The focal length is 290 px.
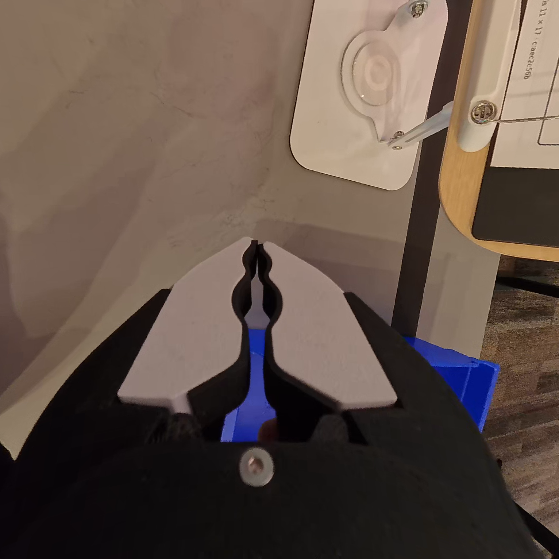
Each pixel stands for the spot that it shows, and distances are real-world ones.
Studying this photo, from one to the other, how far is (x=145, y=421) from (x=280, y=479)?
0.096 ft

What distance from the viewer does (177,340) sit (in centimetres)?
7.7

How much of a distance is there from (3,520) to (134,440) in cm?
2.1

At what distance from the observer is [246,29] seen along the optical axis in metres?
0.261

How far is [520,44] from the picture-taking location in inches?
6.67

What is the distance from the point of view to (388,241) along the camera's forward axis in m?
0.387

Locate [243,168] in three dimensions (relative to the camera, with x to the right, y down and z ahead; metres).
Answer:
(-0.039, -0.115, 0.291)

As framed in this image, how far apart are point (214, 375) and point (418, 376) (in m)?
0.048

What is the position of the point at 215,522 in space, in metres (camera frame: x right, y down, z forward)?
(-0.010, 0.036, 0.046)

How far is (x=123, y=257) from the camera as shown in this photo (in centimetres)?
26.6

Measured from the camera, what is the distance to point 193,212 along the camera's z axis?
0.926 ft

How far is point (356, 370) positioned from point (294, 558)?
0.126ft

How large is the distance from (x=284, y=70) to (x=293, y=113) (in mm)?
42

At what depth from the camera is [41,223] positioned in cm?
23.3

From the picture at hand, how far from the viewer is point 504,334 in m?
1.936

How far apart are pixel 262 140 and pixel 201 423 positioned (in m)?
0.284

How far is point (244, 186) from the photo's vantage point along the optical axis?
296mm

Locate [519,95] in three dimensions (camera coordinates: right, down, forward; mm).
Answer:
(135, -106, 174)
